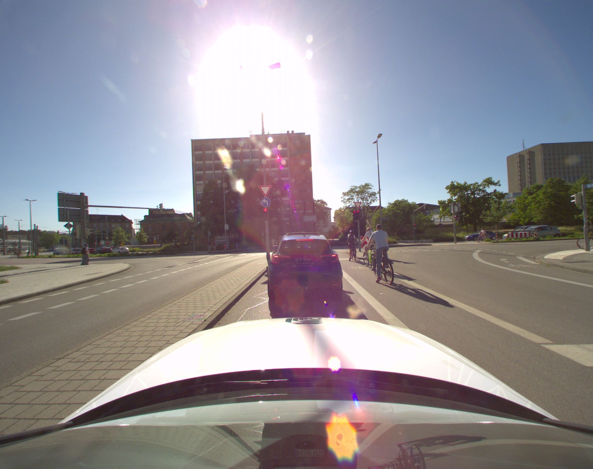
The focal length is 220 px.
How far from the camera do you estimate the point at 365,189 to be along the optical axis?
2708 inches

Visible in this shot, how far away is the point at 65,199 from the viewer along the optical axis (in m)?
18.5

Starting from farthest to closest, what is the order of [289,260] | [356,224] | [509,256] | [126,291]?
[356,224]
[509,256]
[126,291]
[289,260]

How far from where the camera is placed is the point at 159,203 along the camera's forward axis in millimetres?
27127

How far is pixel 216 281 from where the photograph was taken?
6925 mm

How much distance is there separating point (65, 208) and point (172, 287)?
19838 millimetres

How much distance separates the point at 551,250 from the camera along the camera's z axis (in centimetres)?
1284

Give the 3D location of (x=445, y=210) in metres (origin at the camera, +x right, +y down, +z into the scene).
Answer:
(31.07, -4.75, 47.72)

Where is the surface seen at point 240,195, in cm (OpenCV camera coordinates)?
(-1352, -840, 4987)

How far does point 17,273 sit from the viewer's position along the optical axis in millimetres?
14893

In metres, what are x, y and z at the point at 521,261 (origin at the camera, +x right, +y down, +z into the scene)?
(10.35, 1.31, 10.42)

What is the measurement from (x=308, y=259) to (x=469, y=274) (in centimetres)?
655

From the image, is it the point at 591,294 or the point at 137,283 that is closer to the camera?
the point at 591,294

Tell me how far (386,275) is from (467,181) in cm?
4900

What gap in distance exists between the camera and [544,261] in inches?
391

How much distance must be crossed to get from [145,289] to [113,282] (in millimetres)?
3373

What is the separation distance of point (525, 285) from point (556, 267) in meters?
4.87

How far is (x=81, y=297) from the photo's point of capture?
659cm

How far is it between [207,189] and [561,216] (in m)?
74.8

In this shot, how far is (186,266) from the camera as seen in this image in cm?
1323

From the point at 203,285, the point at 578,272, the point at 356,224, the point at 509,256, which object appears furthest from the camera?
the point at 356,224

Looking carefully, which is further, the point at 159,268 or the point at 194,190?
the point at 194,190

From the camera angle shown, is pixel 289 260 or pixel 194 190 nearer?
pixel 289 260
